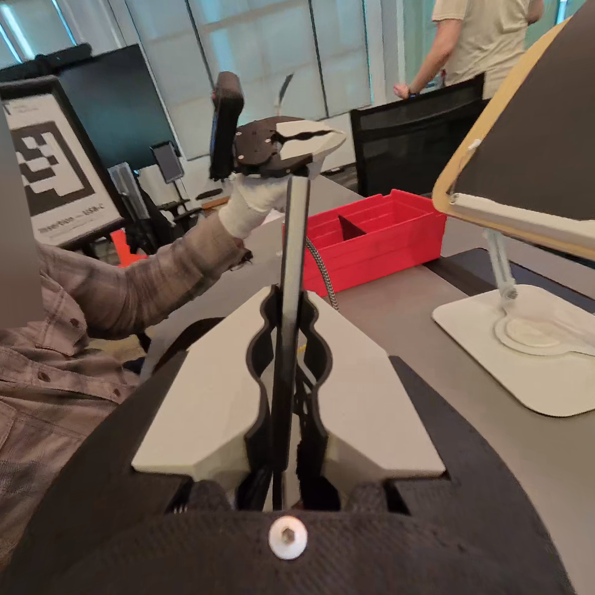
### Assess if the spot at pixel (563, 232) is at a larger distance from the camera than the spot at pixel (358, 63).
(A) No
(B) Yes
A

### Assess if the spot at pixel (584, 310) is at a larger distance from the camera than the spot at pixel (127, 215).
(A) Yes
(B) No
B

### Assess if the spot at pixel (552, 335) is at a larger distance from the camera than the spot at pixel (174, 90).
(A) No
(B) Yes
A

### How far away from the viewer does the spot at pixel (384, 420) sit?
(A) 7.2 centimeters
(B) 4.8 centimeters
A

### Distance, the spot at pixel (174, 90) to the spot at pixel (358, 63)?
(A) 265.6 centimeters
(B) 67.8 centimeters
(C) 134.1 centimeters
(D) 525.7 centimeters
A

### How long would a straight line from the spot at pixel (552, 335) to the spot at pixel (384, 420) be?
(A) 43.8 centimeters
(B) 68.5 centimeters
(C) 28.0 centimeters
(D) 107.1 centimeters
A

